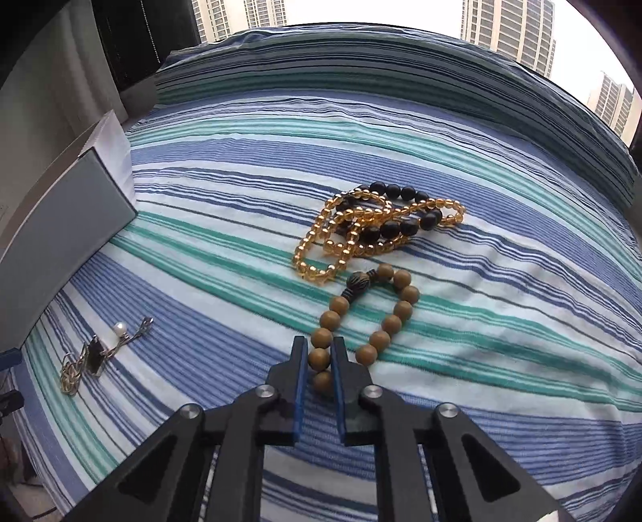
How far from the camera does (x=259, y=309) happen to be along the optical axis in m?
0.145

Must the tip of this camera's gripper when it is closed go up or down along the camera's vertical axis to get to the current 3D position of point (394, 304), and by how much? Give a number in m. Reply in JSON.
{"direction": "up", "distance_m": 0.021}

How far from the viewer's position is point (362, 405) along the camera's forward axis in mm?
74

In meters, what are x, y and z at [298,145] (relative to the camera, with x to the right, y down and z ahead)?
(-0.020, -0.139, 0.234)

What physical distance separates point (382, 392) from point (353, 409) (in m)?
0.012

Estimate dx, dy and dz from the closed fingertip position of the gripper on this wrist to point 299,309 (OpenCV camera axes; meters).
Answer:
(-0.012, -0.018, 0.014)

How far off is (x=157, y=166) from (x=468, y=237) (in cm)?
36.5

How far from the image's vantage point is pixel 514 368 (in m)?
0.108

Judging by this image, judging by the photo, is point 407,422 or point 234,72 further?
point 234,72

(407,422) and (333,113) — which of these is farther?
(333,113)

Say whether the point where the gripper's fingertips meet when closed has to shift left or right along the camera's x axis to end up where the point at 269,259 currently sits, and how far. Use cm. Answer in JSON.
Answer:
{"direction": "left", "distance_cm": 3.3}

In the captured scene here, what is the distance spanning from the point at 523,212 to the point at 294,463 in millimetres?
269

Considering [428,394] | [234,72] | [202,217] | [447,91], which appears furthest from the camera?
[234,72]

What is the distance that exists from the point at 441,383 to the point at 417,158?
0.204 metres

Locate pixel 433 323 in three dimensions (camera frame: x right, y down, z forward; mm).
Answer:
(67, 26, 130)

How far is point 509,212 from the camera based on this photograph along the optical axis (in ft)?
0.553

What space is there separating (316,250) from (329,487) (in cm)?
14.2

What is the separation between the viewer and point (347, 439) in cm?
6.5

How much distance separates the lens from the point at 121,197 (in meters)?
0.181

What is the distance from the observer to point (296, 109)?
290 mm

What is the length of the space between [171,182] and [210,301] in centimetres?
17.4

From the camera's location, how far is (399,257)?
0.155 meters

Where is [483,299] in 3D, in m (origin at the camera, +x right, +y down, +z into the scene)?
(0.107, 0.014, 0.133)

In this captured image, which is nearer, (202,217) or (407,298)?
(407,298)

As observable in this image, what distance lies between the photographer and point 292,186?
19.7 centimetres

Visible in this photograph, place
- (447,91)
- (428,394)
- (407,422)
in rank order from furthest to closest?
1. (447,91)
2. (428,394)
3. (407,422)

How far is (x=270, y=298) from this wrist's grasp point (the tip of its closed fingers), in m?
0.042
